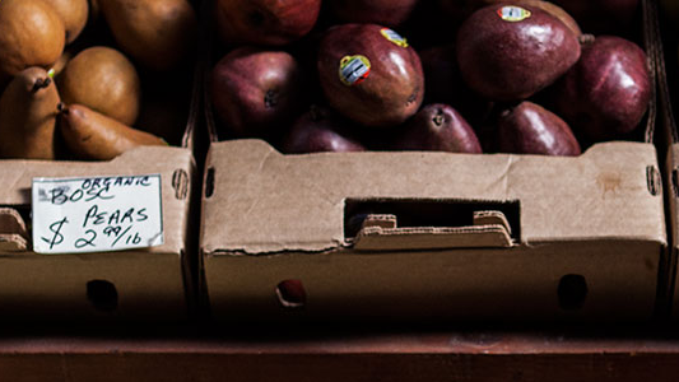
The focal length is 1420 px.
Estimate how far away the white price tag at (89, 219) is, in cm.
136.7
